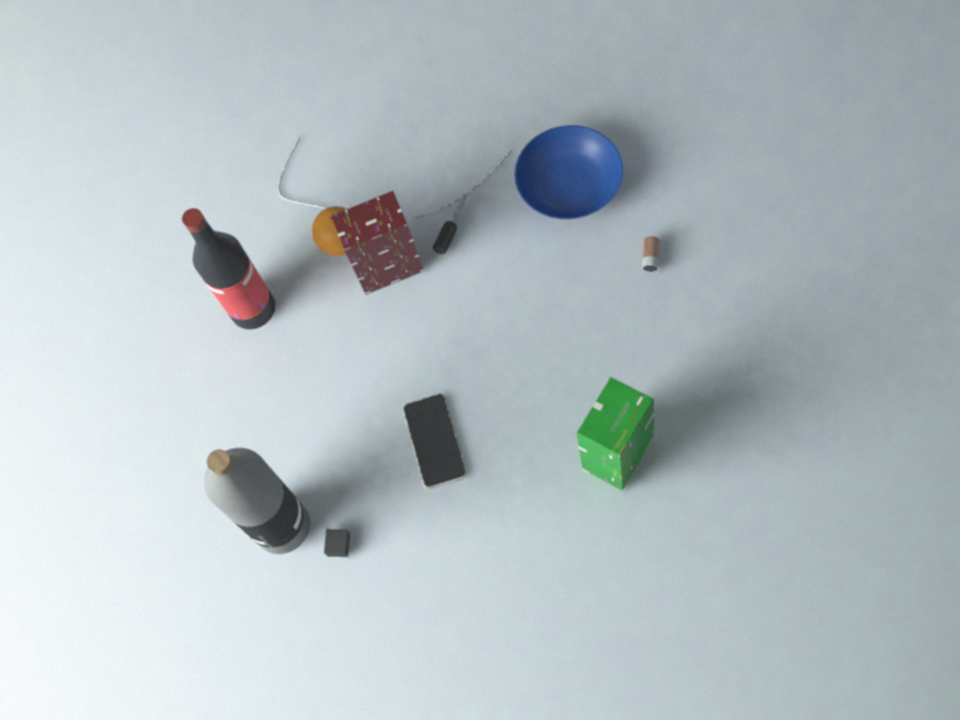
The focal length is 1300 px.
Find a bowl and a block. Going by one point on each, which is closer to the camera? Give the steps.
Bowl: at (568, 172), depth ≈ 211.1 cm
Block: at (337, 543), depth ≈ 189.6 cm
Comparison: 189.6 < 211.1
Closer: block
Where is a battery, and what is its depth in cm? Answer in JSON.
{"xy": [651, 254], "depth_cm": 201.2}
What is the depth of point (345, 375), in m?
2.025
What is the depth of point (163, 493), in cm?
198.5
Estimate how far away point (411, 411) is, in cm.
197.9
